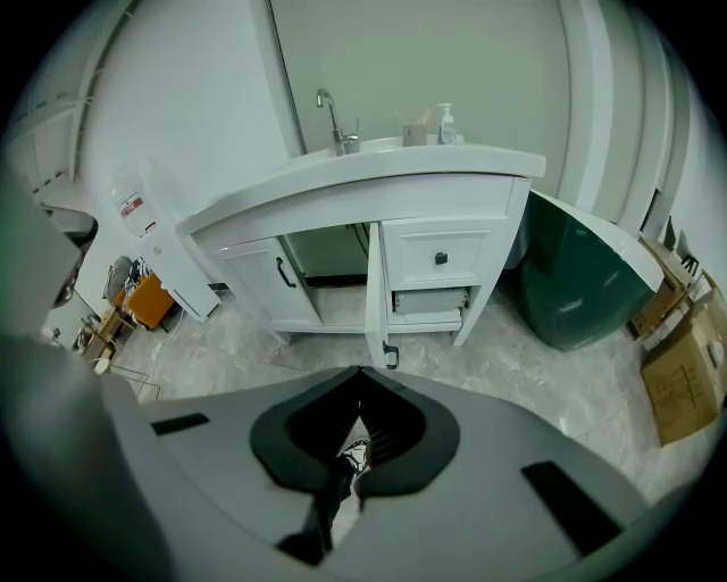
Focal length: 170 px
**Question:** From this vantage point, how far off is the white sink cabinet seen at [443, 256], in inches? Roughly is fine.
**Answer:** 15

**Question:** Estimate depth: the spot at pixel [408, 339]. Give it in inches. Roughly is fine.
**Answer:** 33

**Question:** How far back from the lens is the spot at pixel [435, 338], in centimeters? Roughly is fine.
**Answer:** 81

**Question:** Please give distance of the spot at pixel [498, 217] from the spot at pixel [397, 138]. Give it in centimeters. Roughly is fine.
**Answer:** 56

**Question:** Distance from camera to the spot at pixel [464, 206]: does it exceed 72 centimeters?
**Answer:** no

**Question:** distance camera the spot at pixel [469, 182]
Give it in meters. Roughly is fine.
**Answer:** 0.28

